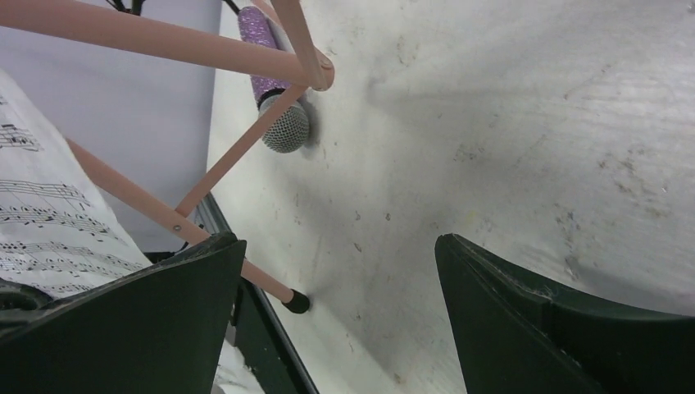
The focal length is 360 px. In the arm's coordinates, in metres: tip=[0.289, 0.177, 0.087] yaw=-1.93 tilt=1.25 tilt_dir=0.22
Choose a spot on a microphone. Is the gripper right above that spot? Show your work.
Microphone: pixel (285, 135)
Spot straight below the gripper: (466, 233)
Offset right in the image ≈ -0.174 m
Offset up in the image ≈ 0.082 m
Image right, in the arm's axes = (cos(yaw), sin(yaw)) = (cos(-1.93), sin(-1.93)) = (-0.352, -0.936)
Image up, in the arm's axes = (-sin(yaw), cos(yaw)) = (0.936, -0.352)
Move = offset right × image right + offset up × image up = -0.174 × (-0.352, -0.936) + 0.082 × (0.936, -0.352) = (0.138, 0.134) m
Goal = tip + move = (0.289, 0.177) + (0.138, 0.134) = (0.427, 0.311) m
Distance to move = √(0.138² + 0.134²) = 0.192 m
Lined up (within 0.02 m)? 0.192 ≥ 0.02, so no
